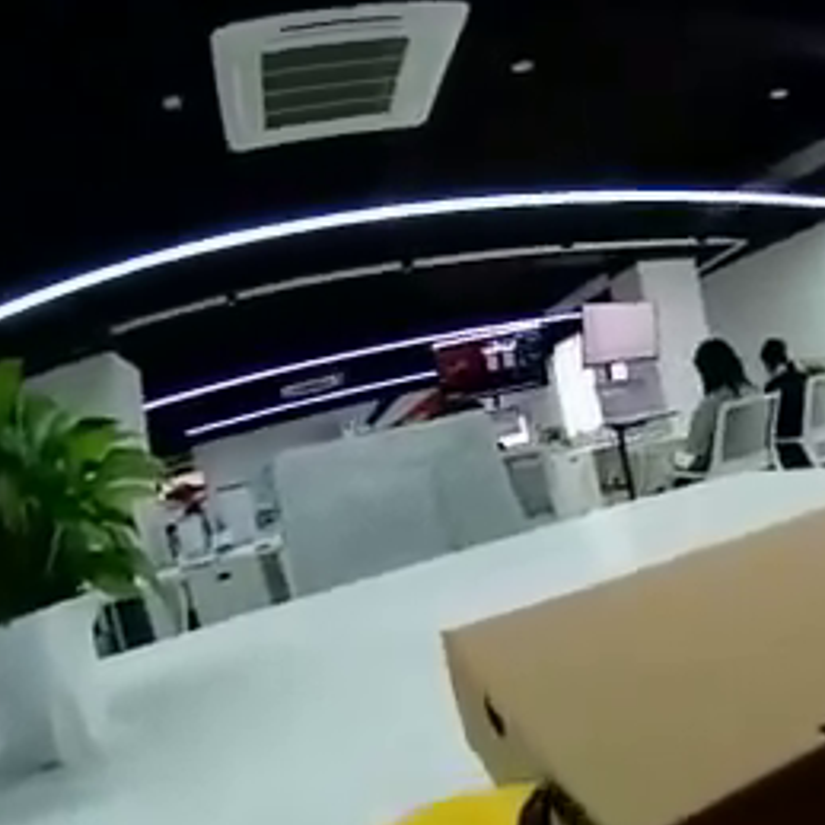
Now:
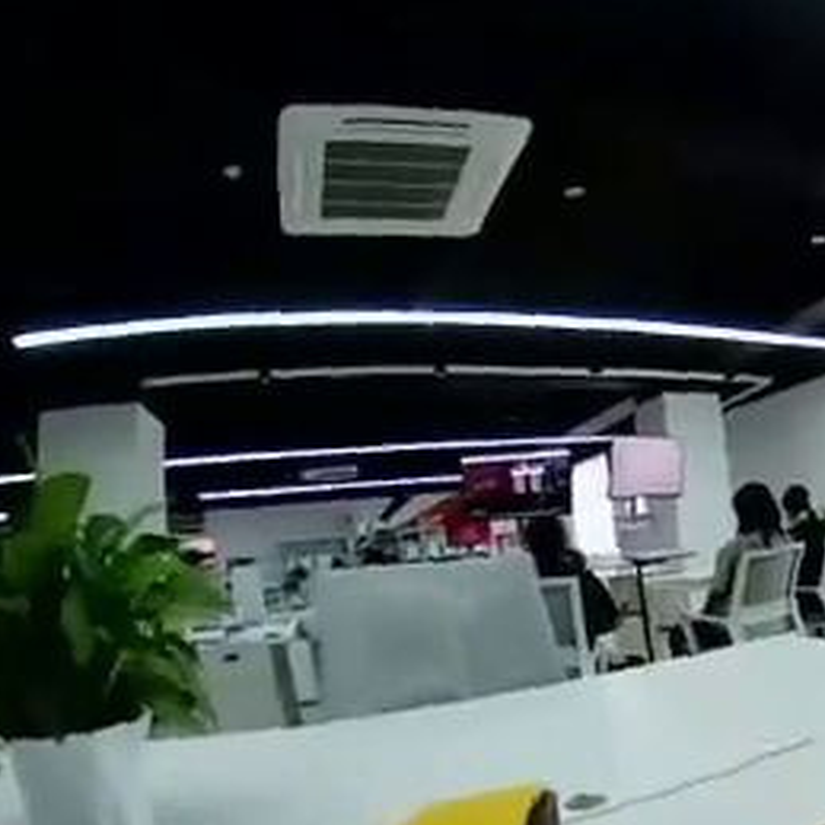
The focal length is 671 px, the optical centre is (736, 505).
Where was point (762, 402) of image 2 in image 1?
[738, 265]
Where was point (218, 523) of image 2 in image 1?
[206, 456]
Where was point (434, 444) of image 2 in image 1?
[411, 340]
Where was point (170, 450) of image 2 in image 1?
[148, 392]
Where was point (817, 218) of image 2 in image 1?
[774, 72]
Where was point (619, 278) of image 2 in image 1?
[578, 151]
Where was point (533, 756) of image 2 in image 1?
[480, 594]
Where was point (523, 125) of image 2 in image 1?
[460, 8]
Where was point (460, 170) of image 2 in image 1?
[400, 61]
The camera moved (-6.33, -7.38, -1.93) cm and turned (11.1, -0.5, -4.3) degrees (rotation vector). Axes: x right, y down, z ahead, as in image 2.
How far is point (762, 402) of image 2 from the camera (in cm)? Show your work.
Same point in image 1: (738, 265)
Lens distortion: too large to triangulate
Depth by eye: about 582.2 cm
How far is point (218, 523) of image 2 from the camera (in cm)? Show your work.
Same point in image 1: (206, 456)
Lens distortion: too large to triangulate
Depth by eye: about 441.0 cm
